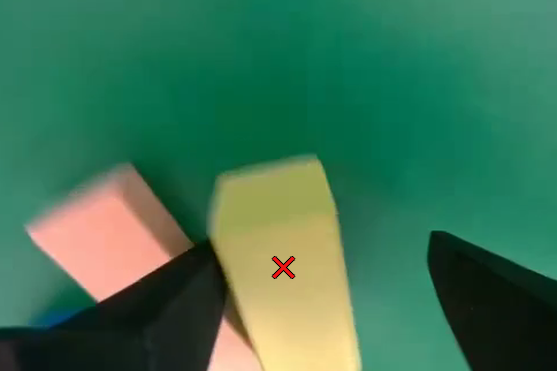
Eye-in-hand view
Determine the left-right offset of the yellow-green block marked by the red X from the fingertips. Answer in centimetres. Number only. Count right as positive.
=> -1.2
